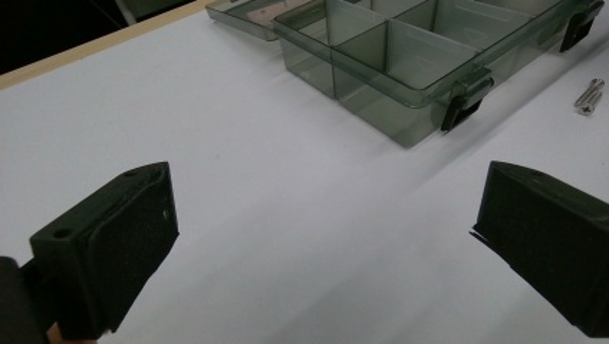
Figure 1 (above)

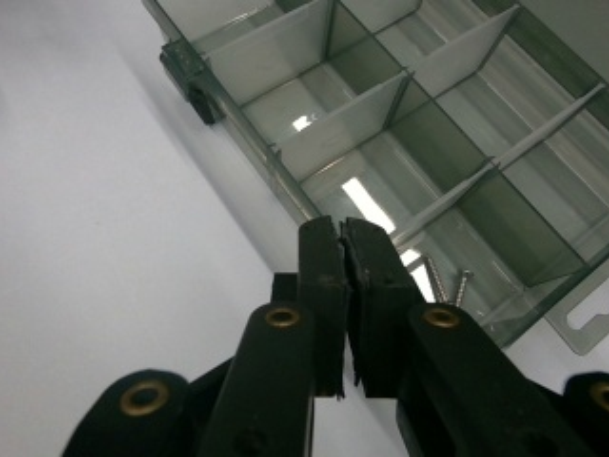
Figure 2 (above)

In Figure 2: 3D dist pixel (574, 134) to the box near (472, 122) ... 0.05 metres
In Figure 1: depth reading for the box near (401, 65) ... 0.21 metres
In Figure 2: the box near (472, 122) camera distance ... 0.20 metres
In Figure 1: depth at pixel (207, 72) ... 0.26 metres
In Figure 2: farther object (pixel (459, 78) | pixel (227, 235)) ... pixel (459, 78)
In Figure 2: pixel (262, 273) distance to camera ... 0.17 metres
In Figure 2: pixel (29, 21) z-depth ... 0.21 metres
